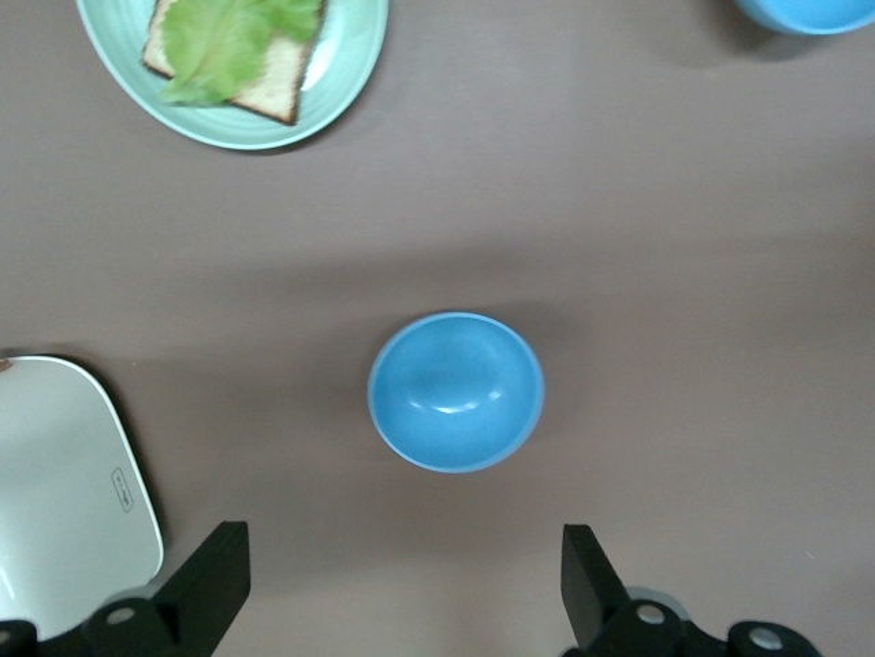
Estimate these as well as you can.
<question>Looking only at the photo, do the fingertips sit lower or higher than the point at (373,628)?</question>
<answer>higher</answer>
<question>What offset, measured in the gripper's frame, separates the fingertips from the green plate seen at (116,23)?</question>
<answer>20.8 centimeters left, then 25.3 centimeters up, then 21.1 centimeters forward</answer>
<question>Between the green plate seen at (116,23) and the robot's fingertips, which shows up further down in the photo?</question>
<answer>the robot's fingertips</answer>
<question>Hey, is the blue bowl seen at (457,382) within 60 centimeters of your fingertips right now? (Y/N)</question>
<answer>Y</answer>
